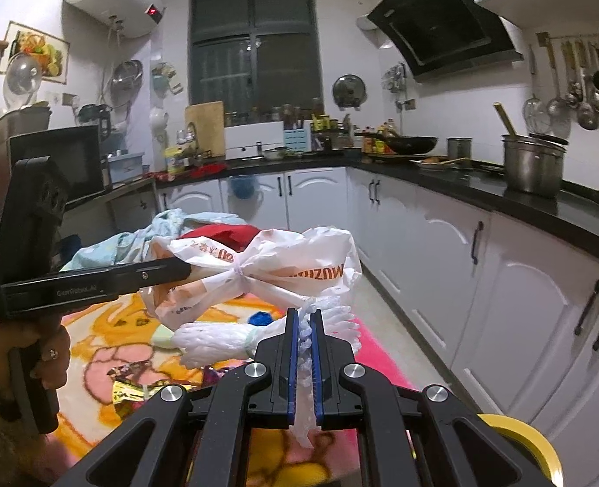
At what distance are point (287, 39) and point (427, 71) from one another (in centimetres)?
134.5

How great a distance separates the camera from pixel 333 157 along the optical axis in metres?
1.854

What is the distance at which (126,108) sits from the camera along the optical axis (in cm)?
148.7

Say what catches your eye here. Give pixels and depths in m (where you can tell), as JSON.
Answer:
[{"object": "white textured bag", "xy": [214, 343], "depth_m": 0.150}, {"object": "plastic bag", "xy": [288, 266], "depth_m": 0.171}, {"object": "blanket", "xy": [101, 358], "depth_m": 0.349}, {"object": "yellow tape roll", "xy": [524, 441]}]

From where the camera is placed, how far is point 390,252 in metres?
1.278

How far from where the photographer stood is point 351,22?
1810 mm

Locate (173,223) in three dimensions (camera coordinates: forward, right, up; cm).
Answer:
(66.9, -34.1, 5.6)

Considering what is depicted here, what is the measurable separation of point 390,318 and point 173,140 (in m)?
2.083

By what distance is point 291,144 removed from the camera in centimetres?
213.0

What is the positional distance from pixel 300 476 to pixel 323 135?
7.185 feet

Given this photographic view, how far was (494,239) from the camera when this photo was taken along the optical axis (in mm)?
577

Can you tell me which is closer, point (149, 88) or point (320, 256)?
point (320, 256)

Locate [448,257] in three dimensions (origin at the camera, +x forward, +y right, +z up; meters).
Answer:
(0.801, 0.500, -0.046)

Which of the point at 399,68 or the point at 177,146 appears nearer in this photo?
the point at 399,68

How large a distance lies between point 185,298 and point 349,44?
100.57 inches

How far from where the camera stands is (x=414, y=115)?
5.539 ft

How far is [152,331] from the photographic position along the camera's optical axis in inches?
17.04
